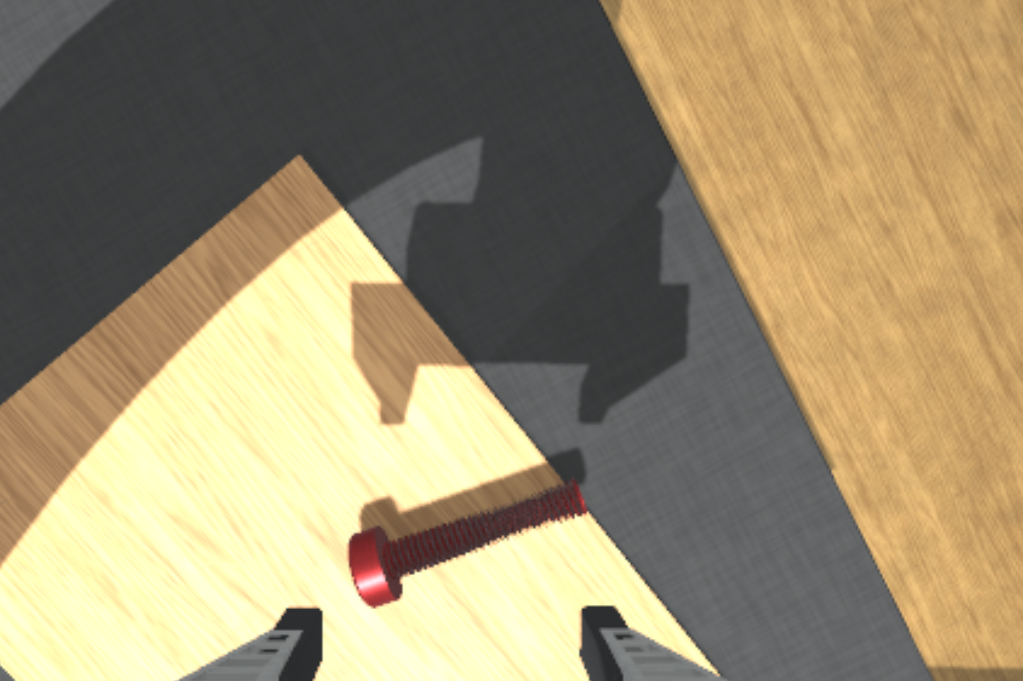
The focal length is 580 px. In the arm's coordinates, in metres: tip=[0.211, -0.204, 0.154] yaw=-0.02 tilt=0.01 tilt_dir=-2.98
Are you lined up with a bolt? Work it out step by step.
Bolt: at (449, 541)
Where the gripper would land: (454, 537)
Offset right in the image ~ -0.002 m
Offset up in the image ~ -0.001 m
Image right, in the arm's axes = (cos(yaw), sin(yaw)) = (cos(-0.02), sin(-0.02)) = (1.000, -0.020)
Image up, in the arm's axes = (-sin(yaw), cos(yaw)) = (0.020, 1.000)
Move = offset right * image right + offset up * image up = -0.002 * (1.000, -0.020) + (-0.001) * (0.020, 1.000) = (-0.002, -0.001) m
New position = tip + move = (0.211, -0.204) + (-0.002, -0.001) = (0.209, -0.205) m
Distance to move = sqrt((-0.002)**2 + (-0.001)**2) = 0.002 m
Lined up (within 0.02 m)? 0.002 < 0.02, so yes
